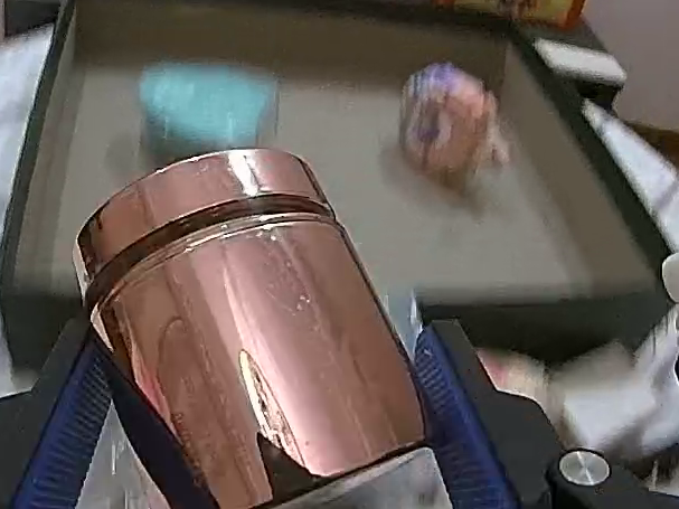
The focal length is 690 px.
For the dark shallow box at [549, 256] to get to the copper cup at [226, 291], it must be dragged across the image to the left.
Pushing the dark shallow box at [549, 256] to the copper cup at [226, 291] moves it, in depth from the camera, closer
